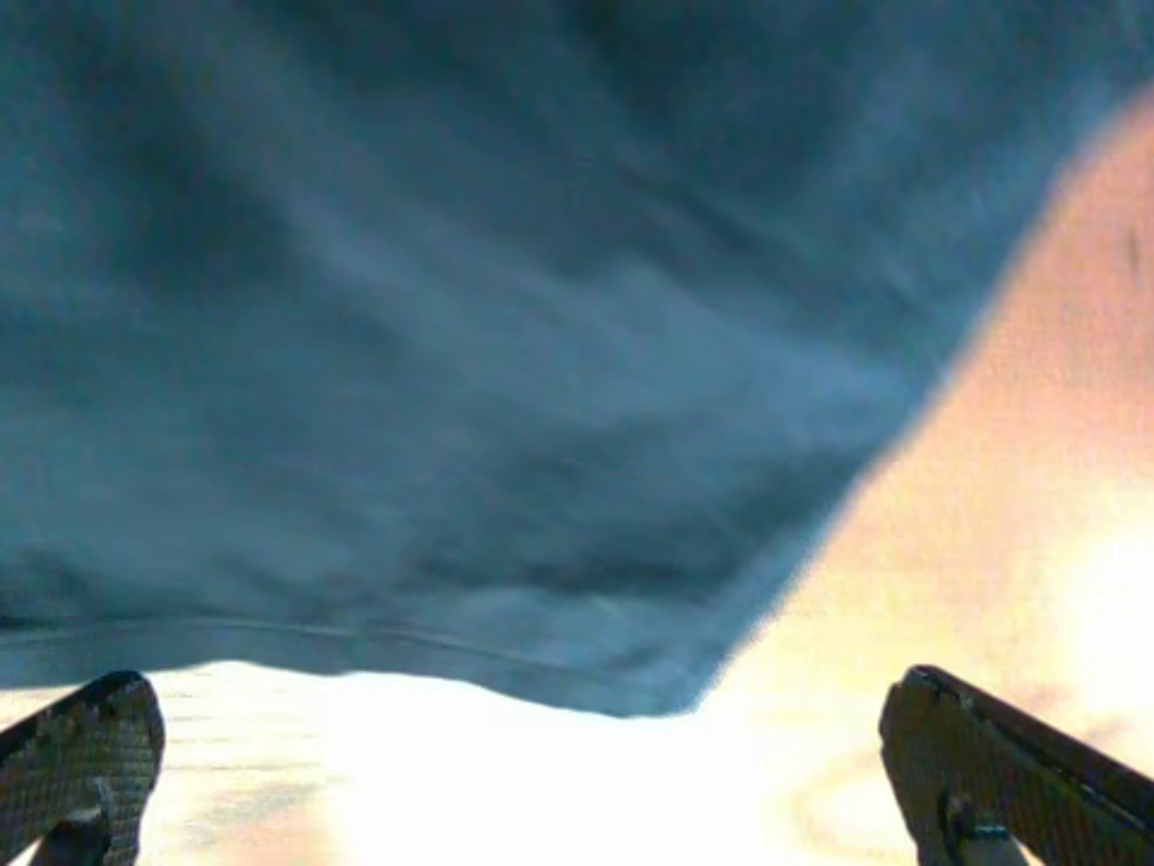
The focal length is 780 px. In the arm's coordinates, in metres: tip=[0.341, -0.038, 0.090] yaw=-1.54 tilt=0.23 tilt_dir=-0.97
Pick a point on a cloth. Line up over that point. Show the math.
Cloth: at (414, 316)
Where the gripper would land: (441, 437)
Gap right in the picture ≈ -0.006 m
Gap up in the picture ≈ 0.029 m
Picture right, in the arm's axes = (cos(yaw), sin(yaw)) = (cos(-1.54), sin(-1.54)) = (0.031, -1.000)
Picture up, in the arm's axes = (-sin(yaw), cos(yaw)) = (1.000, 0.031)
Move = gap right × picture right + gap up × picture up = -0.006 × (0.031, -1.000) + 0.029 × (1.000, 0.031) = (0.029, 0.007) m
Goal = tip + move = (0.341, -0.038) + (0.029, 0.007) = (0.370, -0.031) m
Distance to move = √(0.029² + 0.007²) = 0.030 m
Lined up before the move (within 0.02 m)? 0.030 ≥ 0.02, so no
